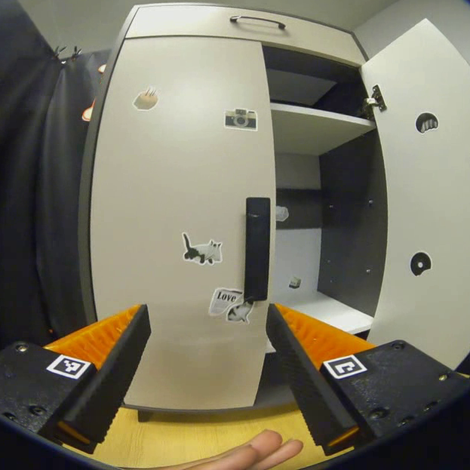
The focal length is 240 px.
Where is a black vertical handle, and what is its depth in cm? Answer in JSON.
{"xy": [258, 203], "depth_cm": 27.5}
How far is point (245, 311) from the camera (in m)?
0.30
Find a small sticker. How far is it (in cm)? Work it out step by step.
Location: (204, 253)
Opposite edges: (185, 246), (222, 255)
Size in pixels = sqrt((222 - 185)^2 + (255 - 246)^2) = 38 px
True size ≈ 5.0 cm
Depth = focal length * true size / size in pixels = 240 * 5.0 / 38 = 31.6 cm
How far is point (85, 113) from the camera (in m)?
0.73
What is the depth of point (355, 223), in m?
0.47
